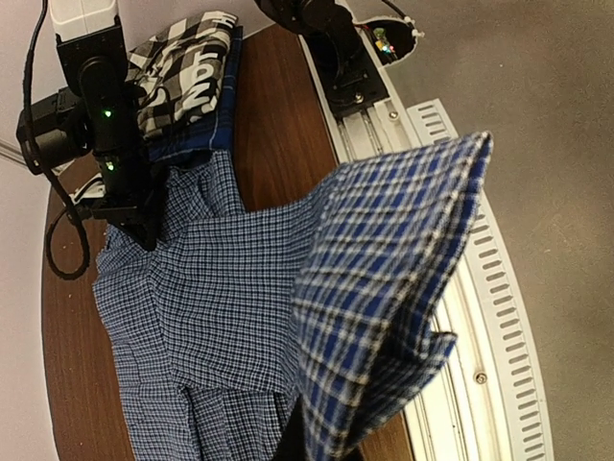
Prompt: Report the depth value at the point at column 160, row 311.
[A] 15.9 cm
[B] 34.8 cm
[C] 7.3 cm
Response: B

Prompt: Answer this for the image: the point at column 44, row 145 closer to the camera than the point at column 131, row 387?
[A] No
[B] Yes
Response: B

Prompt: Let me know the depth of the point at column 160, row 80.
[A] 40.8 cm
[B] 27.8 cm
Response: A

